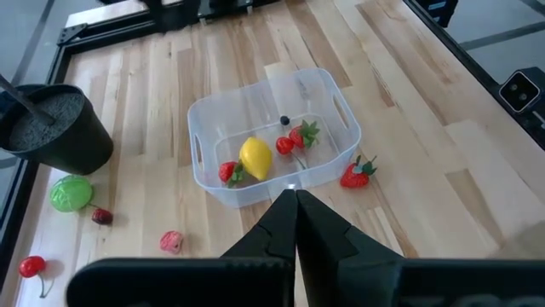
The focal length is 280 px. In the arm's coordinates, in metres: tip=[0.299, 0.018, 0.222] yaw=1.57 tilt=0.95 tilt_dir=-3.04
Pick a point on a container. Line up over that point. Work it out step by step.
Container: at (237, 114)
Going straight down, the gripper lands at: (315, 291)
Offset right in the picture ≈ -0.104 m
Offset up in the picture ≈ 0.256 m
Picture right, in the arm's axes = (cos(yaw), sin(yaw)) = (cos(1.57), sin(1.57)) = (0.001, 1.000)
Picture up, in the arm's axes = (-sin(yaw), cos(yaw)) = (-1.000, 0.001)
Move = offset right · picture right + offset up · picture up = -0.104 · (0.001, 1.000) + 0.256 · (-1.000, 0.001) = (-0.256, -0.104) m
New position = tip + move = (0.299, 0.018) + (-0.256, -0.104) = (0.043, -0.086) m
Length of the move = √((-0.256)² + (-0.104)²) = 0.276 m
Lined up before the move (within 0.02 m)? 0.276 ≥ 0.02, so no
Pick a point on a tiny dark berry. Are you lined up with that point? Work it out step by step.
Tiny dark berry: at (284, 119)
Going straight down, the gripper lands at: (315, 291)
Offset right in the picture ≈ -0.028 m
Offset up in the picture ≈ 0.232 m
Picture right, in the arm's axes = (cos(yaw), sin(yaw)) = (cos(1.57), sin(1.57)) = (0.001, 1.000)
Picture up, in the arm's axes = (-sin(yaw), cos(yaw)) = (-1.000, 0.001)
Move = offset right · picture right + offset up · picture up = -0.028 · (0.001, 1.000) + 0.232 · (-1.000, 0.001) = (-0.232, -0.028) m
New position = tip + move = (0.299, 0.018) + (-0.232, -0.028) = (0.067, -0.010) m
Length of the move = √((-0.232)² + (-0.028)²) = 0.234 m
Lined up (within 0.02 m)? 0.234 ≥ 0.02, so no
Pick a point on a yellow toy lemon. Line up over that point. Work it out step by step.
Yellow toy lemon: at (256, 153)
Going straight down, the gripper lands at: (315, 291)
Offset right in the picture ≈ -0.063 m
Offset up in the picture ≈ 0.158 m
Picture right, in the arm's axes = (cos(yaw), sin(yaw)) = (cos(1.57), sin(1.57)) = (0.001, 1.000)
Picture up, in the arm's axes = (-sin(yaw), cos(yaw)) = (-1.000, 0.001)
Move = offset right · picture right + offset up · picture up = -0.063 · (0.001, 1.000) + 0.158 · (-1.000, 0.001) = (-0.158, -0.063) m
New position = tip + move = (0.299, 0.018) + (-0.158, -0.063) = (0.141, -0.045) m
Length of the move = √((-0.158)² + (-0.063)²) = 0.170 m
Lined up before the move (within 0.02 m)? 0.170 ≥ 0.02, so no
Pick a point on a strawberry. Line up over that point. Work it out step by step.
Strawberry: at (354, 179)
Going straight down, the gripper lands at: (315, 291)
Offset right in the picture ≈ 0.058 m
Offset up in the picture ≈ 0.124 m
Picture right, in the arm's axes = (cos(yaw), sin(yaw)) = (cos(1.57), sin(1.57)) = (0.001, 1.000)
Picture up, in the arm's axes = (-sin(yaw), cos(yaw)) = (-1.000, 0.001)
Move = offset right · picture right + offset up · picture up = 0.058 · (0.001, 1.000) + 0.124 · (-1.000, 0.001) = (-0.124, 0.058) m
New position = tip + move = (0.299, 0.018) + (-0.124, 0.058) = (0.175, 0.076) m
Length of the move = √((-0.124)² + 0.058²) = 0.137 m
Lined up before the move (within 0.02 m)? 0.137 ≥ 0.02, so no
